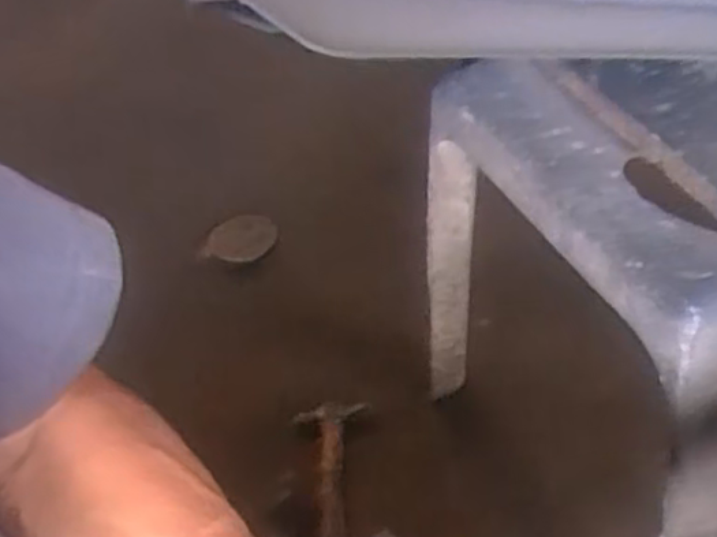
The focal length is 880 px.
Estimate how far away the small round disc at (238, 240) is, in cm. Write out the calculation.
Endpoints: (203, 240), (278, 240)
Real span ≈ 9.5 cm
Apparent span = 278 - 203 = 75 px
Depth = focal length * real span / apparent span = 880 * 9.5 / 75 = 111.5 cm
